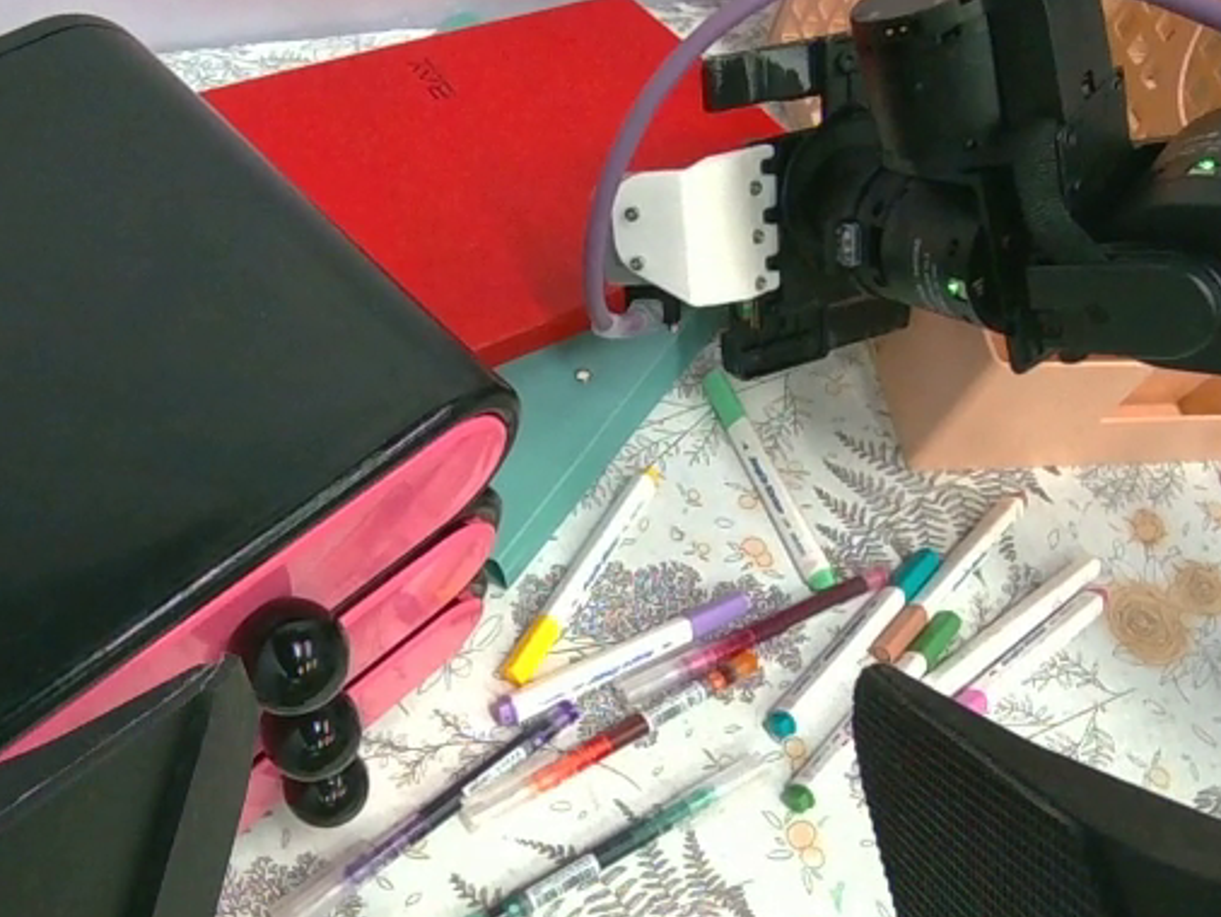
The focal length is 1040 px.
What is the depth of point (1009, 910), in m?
0.10
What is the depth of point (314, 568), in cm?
27.4
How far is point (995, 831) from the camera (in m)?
0.10
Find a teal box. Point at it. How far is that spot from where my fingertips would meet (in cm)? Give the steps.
Where the fingertips would meet: at (547, 675), depth ≈ 14.9 cm
Teal box: at (589, 382), depth ≈ 49.4 cm
Forward = object depth − fingertip depth = 49.4 − 14.9 = 34.5 cm
Right of the fingertips ≈ 1.5 cm
Down from the fingertips ≈ -9.5 cm
Total distance = √(forward² + right² + down²) = √(34.5² + 1.5² + (-9.5)²) = 35.8 cm
